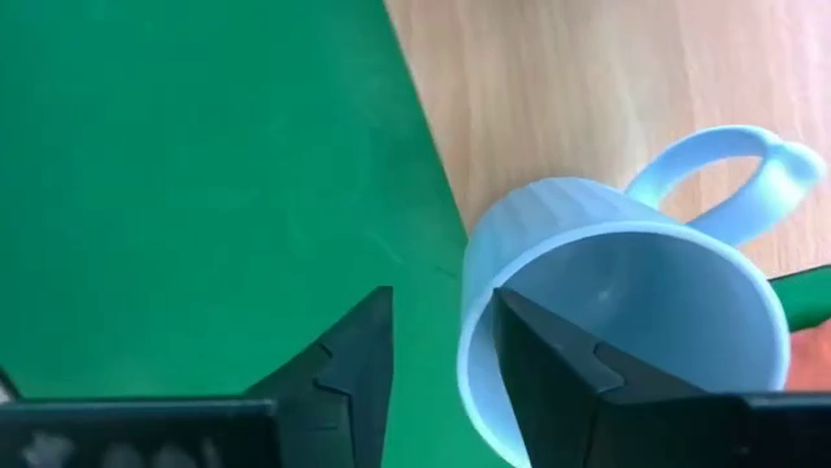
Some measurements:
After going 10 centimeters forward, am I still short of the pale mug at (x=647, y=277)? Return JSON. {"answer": false}
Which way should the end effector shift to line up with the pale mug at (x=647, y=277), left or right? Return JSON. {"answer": "right"}
